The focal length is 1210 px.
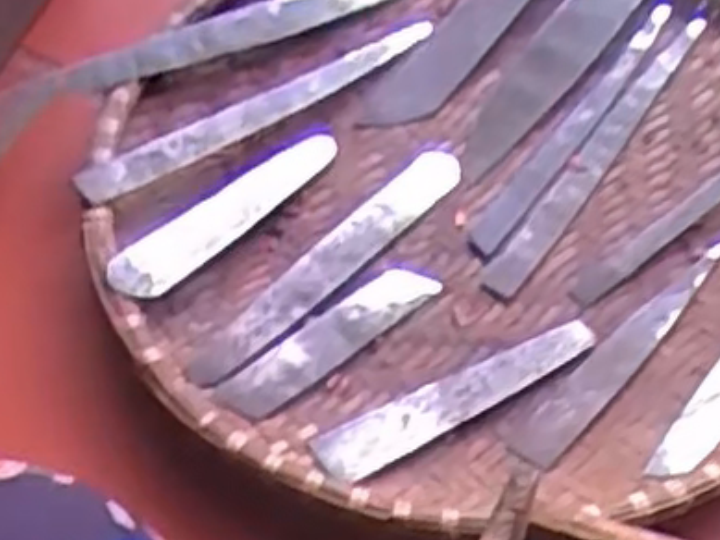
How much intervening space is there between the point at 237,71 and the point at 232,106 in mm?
37

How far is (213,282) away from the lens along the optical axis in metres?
0.52

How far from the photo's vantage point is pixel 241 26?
580mm

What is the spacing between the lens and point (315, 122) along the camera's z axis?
1.856 ft

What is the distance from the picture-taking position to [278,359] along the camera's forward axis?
1.616 feet

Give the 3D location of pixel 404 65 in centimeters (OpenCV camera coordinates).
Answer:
(2.2, -9.7, 59.4)

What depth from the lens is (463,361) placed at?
502 millimetres

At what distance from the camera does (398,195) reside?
0.55 metres

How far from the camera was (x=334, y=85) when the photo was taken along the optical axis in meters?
0.58

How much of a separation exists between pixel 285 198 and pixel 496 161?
9.7cm

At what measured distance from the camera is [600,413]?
1.588 feet

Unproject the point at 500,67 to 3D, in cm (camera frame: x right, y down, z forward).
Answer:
(6.7, -9.5, 58.2)

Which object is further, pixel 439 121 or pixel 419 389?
pixel 439 121

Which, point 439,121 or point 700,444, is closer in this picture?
point 700,444

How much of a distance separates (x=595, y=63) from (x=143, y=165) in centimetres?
21.7

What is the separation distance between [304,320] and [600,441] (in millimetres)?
131

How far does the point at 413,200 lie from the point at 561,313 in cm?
8.5

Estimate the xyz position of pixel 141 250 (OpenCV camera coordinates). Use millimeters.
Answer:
(-86, -7, 493)

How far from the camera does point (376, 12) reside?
60.8 cm

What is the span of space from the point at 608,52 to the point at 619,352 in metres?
0.16
